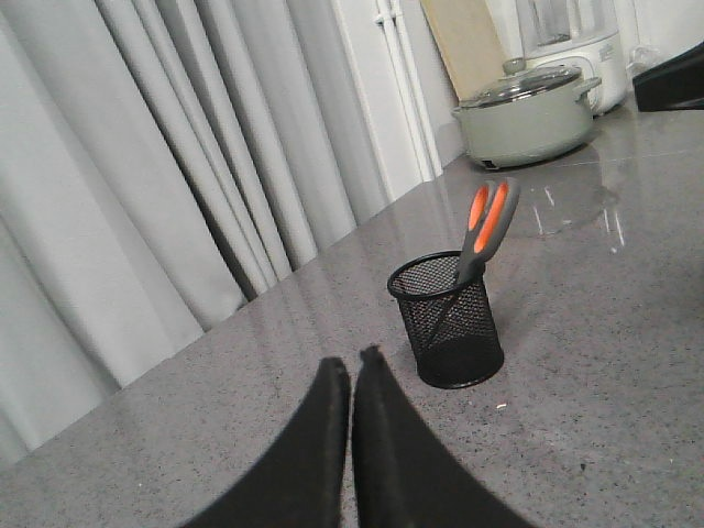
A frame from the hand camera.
**So how far is the surface at <603, 61> from the surface at <365, 507>?
A. 29.9 centimeters B. 62.7 centimeters C. 131.2 centimeters**
C

**Which is closer to the camera if you compare the surface at <307, 183> and the surface at <212, 33>?
A. the surface at <307, 183> B. the surface at <212, 33>**
B

**Of the two, the surface at <365, 507> and the surface at <603, 61>, which is closest to the camera?
A. the surface at <603, 61> B. the surface at <365, 507>**
B

**i need the depth for the surface at <485, 136>
A. 107.0 centimeters B. 67.9 centimeters**
A

**Distance of the surface at <94, 301> from the lens?
A. 65.1 centimeters B. 31.6 centimeters**
A

**In this picture, how far from the camera is the surface at <557, 446>?
A. 15.8 centimeters B. 24.8 centimeters C. 38.9 centimeters**
C

**What's the length of the vector from the surface at <557, 446> to the surface at <212, 33>?
A. 71.8 centimeters B. 15.7 centimeters C. 33.6 centimeters**
A

